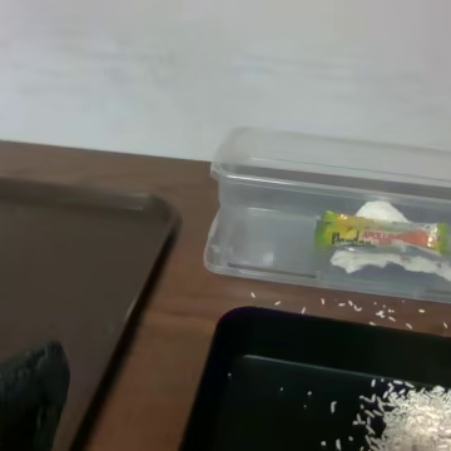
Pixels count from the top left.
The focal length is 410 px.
Laterally, the brown tray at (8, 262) lies away from the gripper tips by 23.4 cm to the left.
From the viewpoint of this photo, the brown tray is 37.3 cm away.
